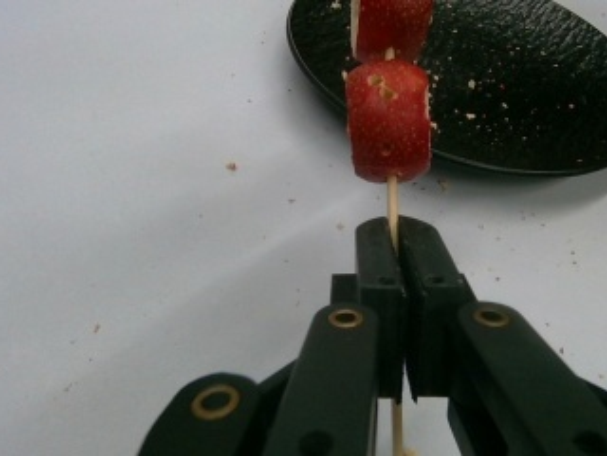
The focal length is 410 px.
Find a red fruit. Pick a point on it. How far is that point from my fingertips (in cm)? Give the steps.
Where the fingertips would meet: at (386, 251), depth: about 11.2 cm
Red fruit: at (386, 84), depth: about 9.0 cm
Ahead = object depth - fingertip depth = 9.0 - 11.2 = -2.2 cm
Right of the fingertips: about -0.2 cm
Down from the fingertips: about -3.8 cm
Straight-line distance = sqrt(ahead^2 + right^2 + down^2) = sqrt((-2.2)^2 + (-0.2)^2 + (-3.8)^2) = 4.4 cm
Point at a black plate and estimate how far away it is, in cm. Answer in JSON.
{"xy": [539, 101], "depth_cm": 23.2}
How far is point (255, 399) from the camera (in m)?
0.06
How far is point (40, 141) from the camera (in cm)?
17.6
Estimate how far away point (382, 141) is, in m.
0.09
